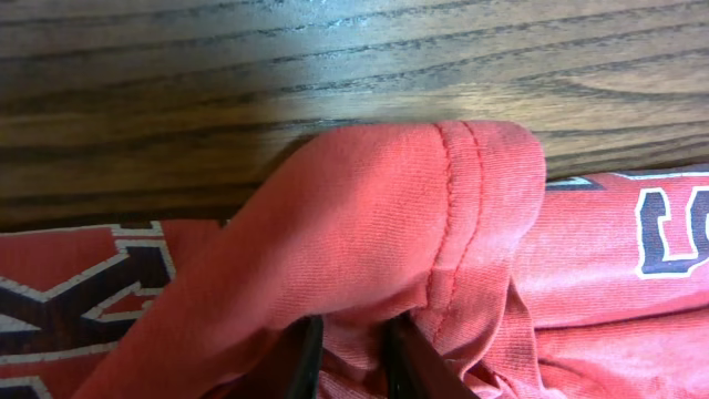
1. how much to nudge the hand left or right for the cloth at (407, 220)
1.3 cm to the right
